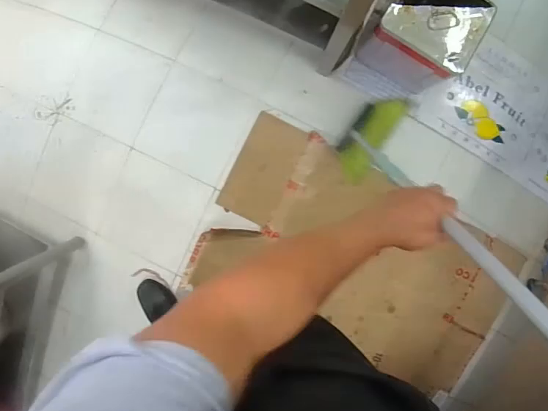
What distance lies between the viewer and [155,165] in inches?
55.77

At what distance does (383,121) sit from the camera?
1.397 m

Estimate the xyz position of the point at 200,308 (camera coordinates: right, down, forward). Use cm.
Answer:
(-6.0, 8.1, 35.5)

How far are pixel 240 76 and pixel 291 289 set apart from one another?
3.675 ft

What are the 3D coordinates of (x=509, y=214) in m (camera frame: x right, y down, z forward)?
(0.808, 0.015, 1.413)

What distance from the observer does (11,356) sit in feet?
3.718

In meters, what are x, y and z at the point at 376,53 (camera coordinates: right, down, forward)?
(0.310, -0.488, 1.353)

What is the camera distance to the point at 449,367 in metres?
1.517

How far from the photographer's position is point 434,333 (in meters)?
1.491

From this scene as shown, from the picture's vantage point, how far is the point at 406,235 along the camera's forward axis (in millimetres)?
539

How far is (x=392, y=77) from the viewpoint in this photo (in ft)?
4.482

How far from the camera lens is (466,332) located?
4.858 feet

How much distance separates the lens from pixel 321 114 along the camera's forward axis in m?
1.382
